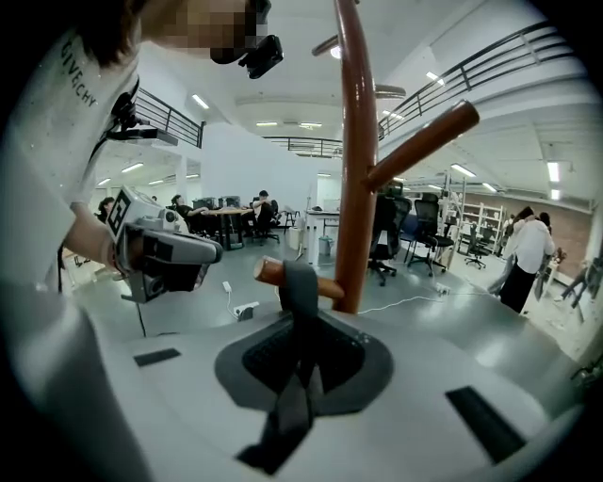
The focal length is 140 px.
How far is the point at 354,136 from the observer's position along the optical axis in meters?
0.119

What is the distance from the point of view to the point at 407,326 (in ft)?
3.055

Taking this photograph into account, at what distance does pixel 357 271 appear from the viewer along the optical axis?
0.136 m

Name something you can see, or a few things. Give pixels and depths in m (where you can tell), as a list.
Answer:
- strap (300, 283)
- low peg (266, 270): 0.090 m

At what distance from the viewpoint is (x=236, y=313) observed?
3.716 ft

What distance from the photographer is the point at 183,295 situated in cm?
122.7

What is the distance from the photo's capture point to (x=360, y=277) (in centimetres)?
13.8

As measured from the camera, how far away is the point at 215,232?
9.749 ft
